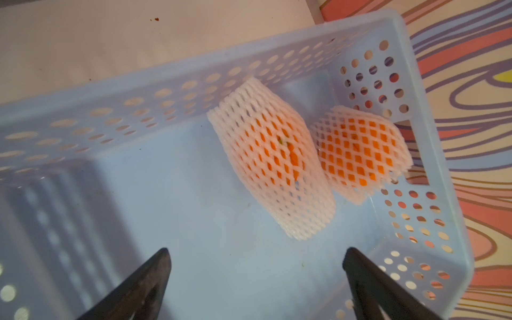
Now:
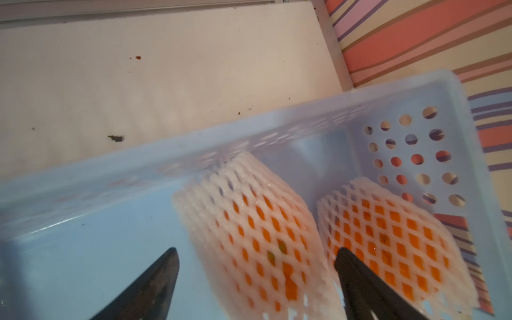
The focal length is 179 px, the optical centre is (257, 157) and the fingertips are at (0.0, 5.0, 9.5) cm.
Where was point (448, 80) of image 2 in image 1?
[393, 16]
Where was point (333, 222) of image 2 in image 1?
[319, 138]
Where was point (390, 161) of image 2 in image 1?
[359, 91]
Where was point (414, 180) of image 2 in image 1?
[377, 102]
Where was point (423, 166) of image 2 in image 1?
[381, 89]
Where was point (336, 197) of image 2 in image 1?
[321, 121]
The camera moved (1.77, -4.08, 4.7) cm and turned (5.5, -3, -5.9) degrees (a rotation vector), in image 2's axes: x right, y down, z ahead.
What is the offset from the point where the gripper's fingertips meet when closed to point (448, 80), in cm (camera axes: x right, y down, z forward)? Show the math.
Same point in image 1: (393, 16)
Lens distortion: small
Without the rotation = (393, 16) rotated by (-5.5, 3, 5.9) degrees = (412, 51)
Disparity in x = 412 - 448 = -36 px
Pixels from centre = 412 - 257 = 155 px
Depth = (focal length * move right - pixels from centre * move ahead) / disparity = (179 * 1.77 - 155 * 4.7) / (-36) = (316.83 - 728.5) / (-36) = -411.67 / (-36) = 11.4 cm
Right of the camera ≈ 12.2 cm
Down from the camera ≈ -4.6 cm
Offset = (right, down, depth) - fingertips = (12.2, -4.6, 11.4) - (0.0, 5.0, 9.5) = (12.2, -9.6, 1.9) cm
Between the fingers? no
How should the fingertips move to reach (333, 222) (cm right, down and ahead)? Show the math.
Same point in image 1: (319, 138)
Lens distortion: small, but non-square pixels can throw off triangulation
Depth ≈ 13.8 cm
Right of the camera ≈ 5.8 cm
Down from the camera ≈ 4.7 cm
Offset = (right, down, depth) - fingertips = (5.8, 4.7, 13.8) - (0.0, 5.0, 9.5) = (5.8, -0.3, 4.3) cm
Between the fingers? no
